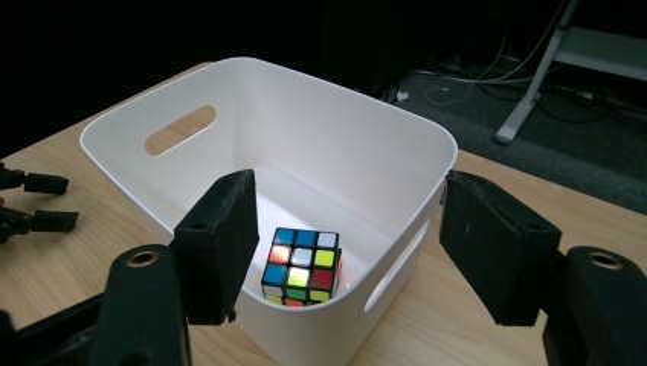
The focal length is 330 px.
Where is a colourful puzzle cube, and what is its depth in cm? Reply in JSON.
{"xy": [299, 279], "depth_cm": 25.7}
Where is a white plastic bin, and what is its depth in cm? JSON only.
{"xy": [351, 159], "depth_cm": 33.2}
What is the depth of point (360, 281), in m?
0.160
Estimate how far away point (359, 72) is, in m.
1.562
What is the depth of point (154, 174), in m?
0.335
